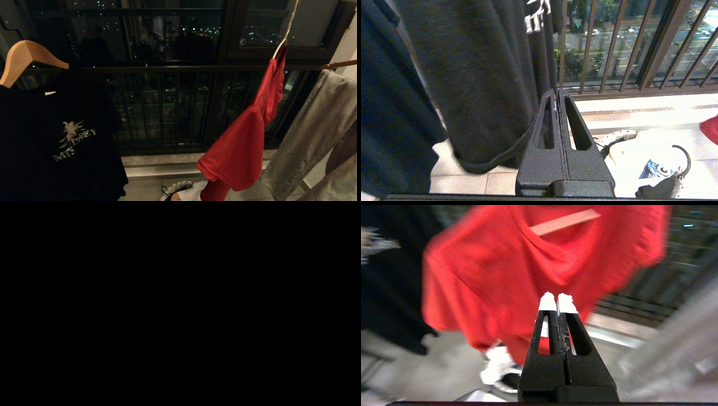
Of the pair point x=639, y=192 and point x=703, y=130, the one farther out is point x=703, y=130.
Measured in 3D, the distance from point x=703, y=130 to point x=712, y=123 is seventy-one millimetres.
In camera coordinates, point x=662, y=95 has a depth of one thousand one hundred twenty-six millimetres.
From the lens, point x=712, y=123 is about one thousand seventy-eight millimetres away.
